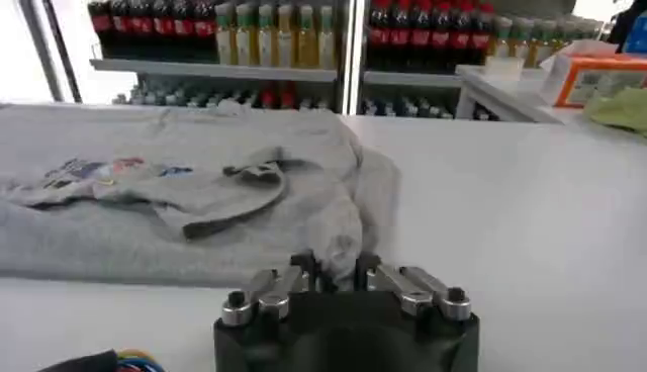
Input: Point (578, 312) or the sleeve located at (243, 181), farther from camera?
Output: the sleeve located at (243, 181)
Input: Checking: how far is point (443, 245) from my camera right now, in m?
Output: approximately 0.251 meters
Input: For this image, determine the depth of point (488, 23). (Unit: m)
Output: approximately 1.144 meters
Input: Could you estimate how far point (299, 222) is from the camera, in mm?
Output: approximately 260 millimeters
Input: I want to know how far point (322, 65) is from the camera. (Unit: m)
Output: approximately 1.192 meters
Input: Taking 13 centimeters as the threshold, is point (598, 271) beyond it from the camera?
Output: yes
